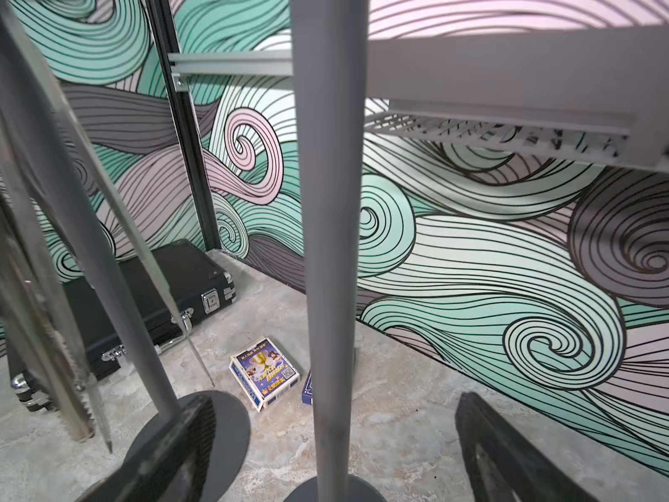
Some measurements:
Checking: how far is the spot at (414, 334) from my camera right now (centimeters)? 49.4 cm
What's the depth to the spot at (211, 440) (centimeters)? 10.5 cm
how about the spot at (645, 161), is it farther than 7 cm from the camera Yes
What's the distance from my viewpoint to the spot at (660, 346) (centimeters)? 31.2 cm
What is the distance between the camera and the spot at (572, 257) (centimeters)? 32.9 cm
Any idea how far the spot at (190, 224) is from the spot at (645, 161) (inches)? 30.7 in
